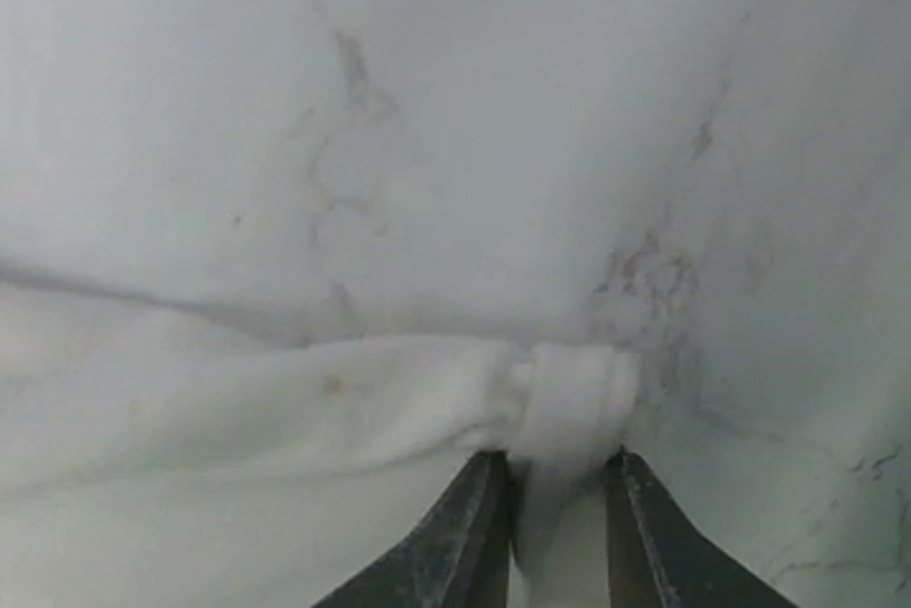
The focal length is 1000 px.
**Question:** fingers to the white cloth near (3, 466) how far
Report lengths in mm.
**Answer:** 76 millimetres

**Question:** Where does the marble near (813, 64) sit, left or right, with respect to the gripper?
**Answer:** right

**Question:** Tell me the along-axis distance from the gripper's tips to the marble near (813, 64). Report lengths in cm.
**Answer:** 3.9 centimetres

